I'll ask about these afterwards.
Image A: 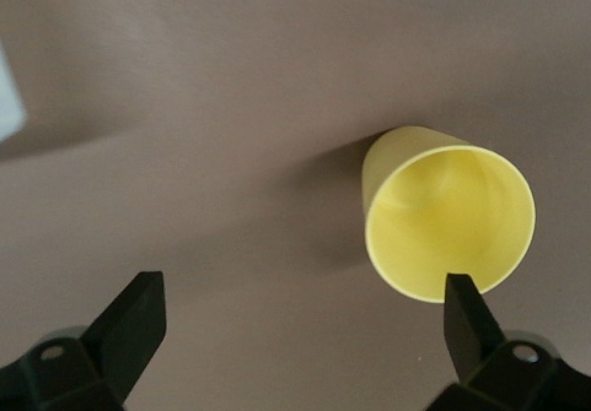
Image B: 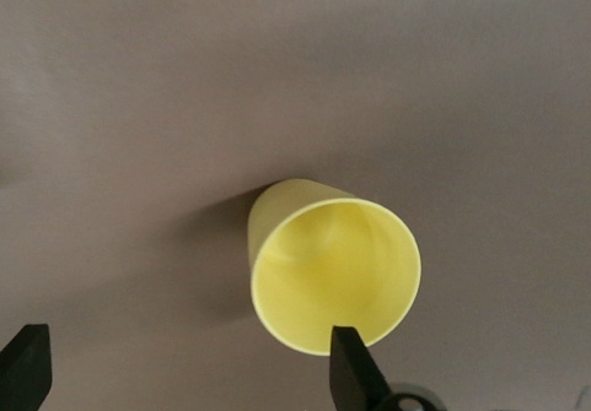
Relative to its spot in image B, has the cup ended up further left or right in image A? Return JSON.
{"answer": "right"}
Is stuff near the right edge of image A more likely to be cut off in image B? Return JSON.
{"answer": "no"}
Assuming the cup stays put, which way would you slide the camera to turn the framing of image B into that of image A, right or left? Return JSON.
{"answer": "left"}
